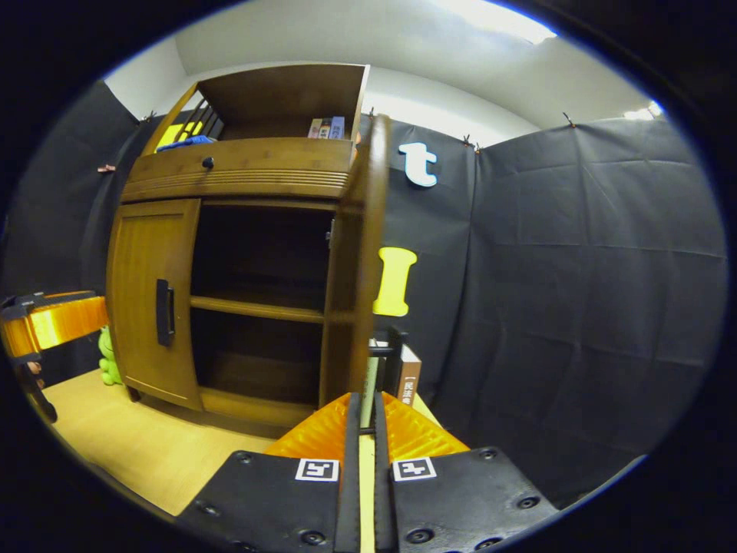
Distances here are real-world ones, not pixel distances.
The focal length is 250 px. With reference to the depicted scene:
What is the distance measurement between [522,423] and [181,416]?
1117 mm

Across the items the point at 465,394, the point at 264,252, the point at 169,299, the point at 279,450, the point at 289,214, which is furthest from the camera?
the point at 465,394

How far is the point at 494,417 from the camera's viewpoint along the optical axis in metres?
0.74

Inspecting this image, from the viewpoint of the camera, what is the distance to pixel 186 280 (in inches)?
14.85

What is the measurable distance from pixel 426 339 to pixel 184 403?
3.103 feet

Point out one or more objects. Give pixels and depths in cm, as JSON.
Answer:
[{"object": "shoe cabinet", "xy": [238, 165], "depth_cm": 38.8}]

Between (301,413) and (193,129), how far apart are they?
113.3cm

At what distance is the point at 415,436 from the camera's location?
0.08 meters

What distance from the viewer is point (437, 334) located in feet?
3.41

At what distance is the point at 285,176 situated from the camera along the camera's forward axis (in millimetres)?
398

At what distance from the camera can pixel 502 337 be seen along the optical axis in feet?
2.68

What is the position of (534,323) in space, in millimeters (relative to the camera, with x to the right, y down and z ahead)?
(580, 182, 702)

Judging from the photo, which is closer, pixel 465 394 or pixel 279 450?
pixel 279 450

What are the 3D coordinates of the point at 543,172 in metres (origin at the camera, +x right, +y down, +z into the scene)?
(0.672, -0.454, 0.685)

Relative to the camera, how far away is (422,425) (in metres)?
0.09

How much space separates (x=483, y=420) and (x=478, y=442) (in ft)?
0.42

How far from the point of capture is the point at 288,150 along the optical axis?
402mm

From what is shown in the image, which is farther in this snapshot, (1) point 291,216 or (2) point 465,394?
(2) point 465,394
